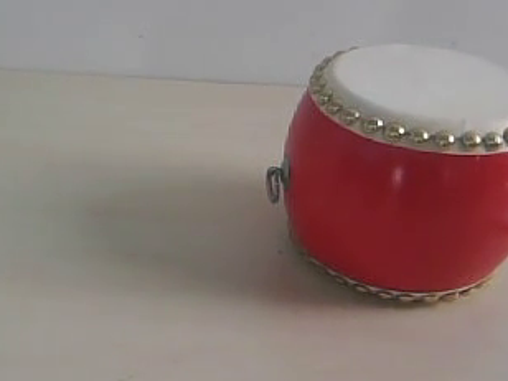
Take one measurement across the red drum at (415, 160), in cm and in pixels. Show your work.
Actual size ~ 14.3 cm
Opposite edges: (361, 288), (461, 53)
Size in pixels = sqrt((461 - 361)**2 + (288 - 53)**2) = 255 px
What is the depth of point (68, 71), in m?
0.661
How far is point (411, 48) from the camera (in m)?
0.458
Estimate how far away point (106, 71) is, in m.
0.663
